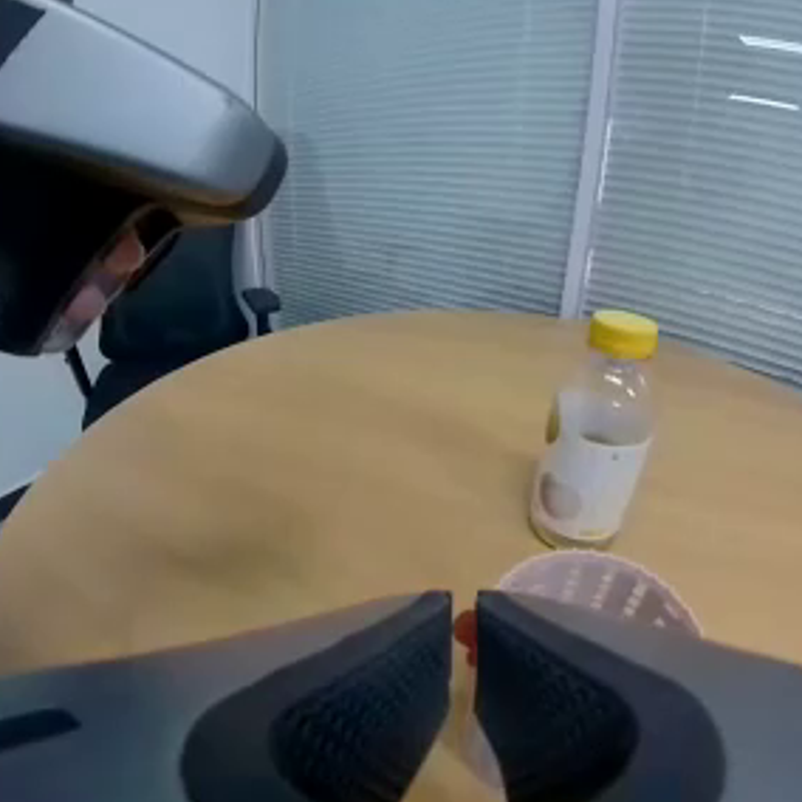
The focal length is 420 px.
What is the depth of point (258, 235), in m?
1.394
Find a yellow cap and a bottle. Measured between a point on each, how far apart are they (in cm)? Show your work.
Yellow cap: pixel (614, 331), depth: about 24.0 cm
Bottle: pixel (602, 416), depth: about 25.1 cm
Difference in the image plane: about 5.1 cm
Depth difference = 25.1 - 24.0 = 1.1 cm
Straight-line distance = sqrt(difference in the image plane^2 + depth difference^2) = sqrt(5.1^2 + 1.1^2) = 5.2 cm
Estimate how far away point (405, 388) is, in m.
0.524
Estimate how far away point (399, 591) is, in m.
0.263
